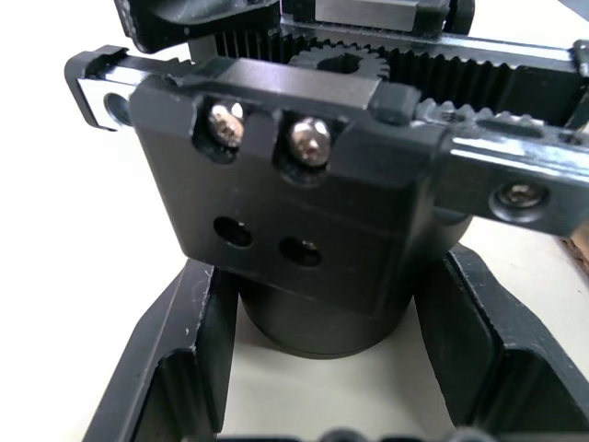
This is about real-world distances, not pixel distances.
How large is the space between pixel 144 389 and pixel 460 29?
87 millimetres

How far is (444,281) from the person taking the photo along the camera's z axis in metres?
0.069

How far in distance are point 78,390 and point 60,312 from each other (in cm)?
2.3

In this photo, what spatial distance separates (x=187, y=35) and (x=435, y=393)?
0.086m

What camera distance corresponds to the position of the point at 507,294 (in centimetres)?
6.3

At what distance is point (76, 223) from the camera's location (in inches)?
4.47

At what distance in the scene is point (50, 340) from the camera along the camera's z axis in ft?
0.284

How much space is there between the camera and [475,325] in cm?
6.1

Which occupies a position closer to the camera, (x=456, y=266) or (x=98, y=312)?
(x=456, y=266)

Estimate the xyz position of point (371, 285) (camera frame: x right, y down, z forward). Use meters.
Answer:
(0.011, 0.011, 0.052)

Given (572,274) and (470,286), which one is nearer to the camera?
(470,286)

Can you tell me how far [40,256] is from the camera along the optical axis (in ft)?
0.342

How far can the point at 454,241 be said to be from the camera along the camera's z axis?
0.205ft

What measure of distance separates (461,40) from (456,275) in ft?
0.137

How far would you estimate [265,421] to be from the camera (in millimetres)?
75

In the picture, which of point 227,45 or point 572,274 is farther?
point 572,274

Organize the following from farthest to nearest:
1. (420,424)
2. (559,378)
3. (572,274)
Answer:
(572,274) > (420,424) > (559,378)

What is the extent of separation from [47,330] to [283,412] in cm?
6.2

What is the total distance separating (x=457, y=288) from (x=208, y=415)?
0.050 metres

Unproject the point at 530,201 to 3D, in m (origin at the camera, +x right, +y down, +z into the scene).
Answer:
(0.032, -0.001, 0.048)

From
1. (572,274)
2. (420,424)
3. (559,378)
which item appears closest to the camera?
(559,378)

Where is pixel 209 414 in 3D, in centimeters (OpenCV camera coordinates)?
(-1.5, 3.6, 6.3)

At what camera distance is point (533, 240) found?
108 millimetres
